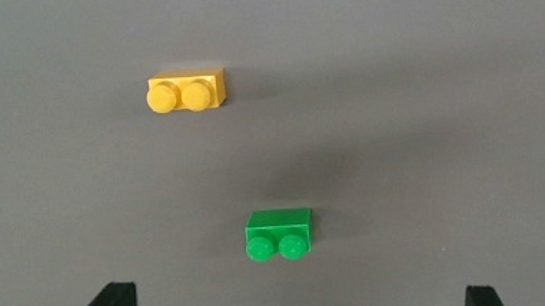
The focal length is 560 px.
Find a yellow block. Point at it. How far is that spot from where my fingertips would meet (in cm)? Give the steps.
Where the fingertips would meet: pixel (304, 297), depth ~ 16.4 cm
Yellow block: pixel (180, 89), depth ~ 50.8 cm
Forward = object depth - fingertip depth = 50.8 - 16.4 = 34.4 cm
Right of the fingertips ~ -13.5 cm
Down from the fingertips ~ -6.1 cm
Total distance = sqrt(forward**2 + right**2 + down**2) = sqrt(34.4**2 + (-13.5)**2 + (-6.1)**2) = 37.5 cm
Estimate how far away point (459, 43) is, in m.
0.539
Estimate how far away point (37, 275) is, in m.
0.592
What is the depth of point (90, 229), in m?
0.581
